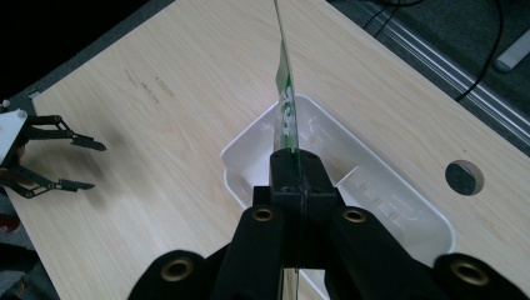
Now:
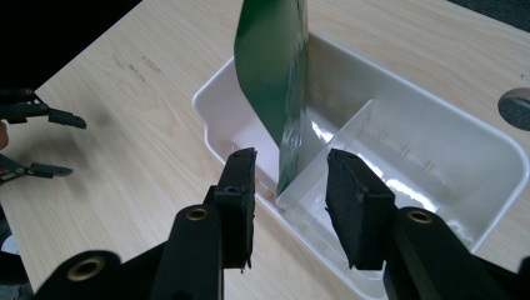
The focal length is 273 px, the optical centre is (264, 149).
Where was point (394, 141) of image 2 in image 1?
[370, 193]
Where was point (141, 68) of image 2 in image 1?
[155, 88]
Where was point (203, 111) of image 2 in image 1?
[225, 158]
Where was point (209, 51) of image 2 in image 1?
[221, 83]
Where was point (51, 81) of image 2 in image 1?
[58, 85]
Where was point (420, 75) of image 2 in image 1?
[395, 137]
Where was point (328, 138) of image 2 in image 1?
hidden
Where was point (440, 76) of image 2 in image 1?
[409, 141]
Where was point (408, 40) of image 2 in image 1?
[389, 105]
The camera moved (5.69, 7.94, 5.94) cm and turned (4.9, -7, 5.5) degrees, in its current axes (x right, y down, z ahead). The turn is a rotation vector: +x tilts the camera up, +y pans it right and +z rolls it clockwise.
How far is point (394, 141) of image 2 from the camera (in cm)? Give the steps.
Same point in image 1: (370, 193)
Lens distortion: small
Corrected for the turn = (370, 193) rotated by (-4.9, 7, -5.5) degrees = (418, 208)
Disparity in y = 208 - 141 = 67 px
Pixels from centre = 208 - 149 = 59 px
Depth = (focal length * move down - pixels from centre * move ahead) / disparity = (273 * 7.94 - 59 * 5.94) / 67 = (2167.62 - 350.46) / 67 = 1817.16 / 67 = 27.1 cm
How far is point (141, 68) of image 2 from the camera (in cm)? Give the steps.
Same point in image 1: (155, 88)
Lens distortion: small
Corrected for the turn = (155, 88) rotated by (-4.9, 7, -5.5) degrees = (189, 123)
Disparity in y = 123 - 68 = 55 px
Pixels from centre = 123 - 149 = -26 px
Depth = (focal length * move down - pixels from centre * move ahead) / disparity = (273 * 7.94 - (-26) * 5.94) / 55 = (2167.62 - (-154.44)) / 55 = 2322.06 / 55 = 42.2 cm
